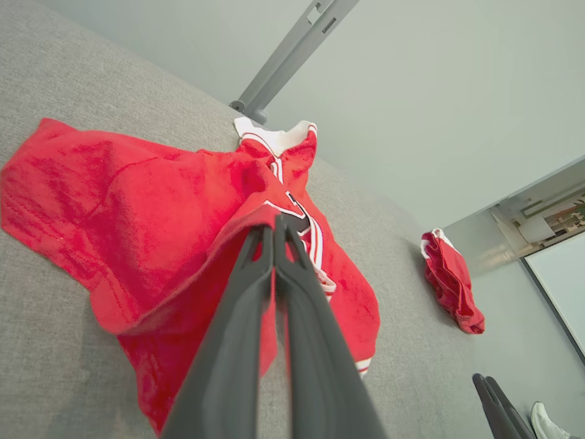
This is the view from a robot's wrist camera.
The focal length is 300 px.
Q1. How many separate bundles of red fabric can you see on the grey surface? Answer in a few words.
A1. Two red bundles

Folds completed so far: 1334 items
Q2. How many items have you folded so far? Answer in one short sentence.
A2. I have folded 1334 items so far.

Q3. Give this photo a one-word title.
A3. Laundry

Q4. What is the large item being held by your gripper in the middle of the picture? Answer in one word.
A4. Jacket

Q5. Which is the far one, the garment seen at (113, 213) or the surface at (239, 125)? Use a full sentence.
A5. Of the garment seen at (113, 213) and the surface at (239, 125), the more remote from the camera is the surface at (239, 125).

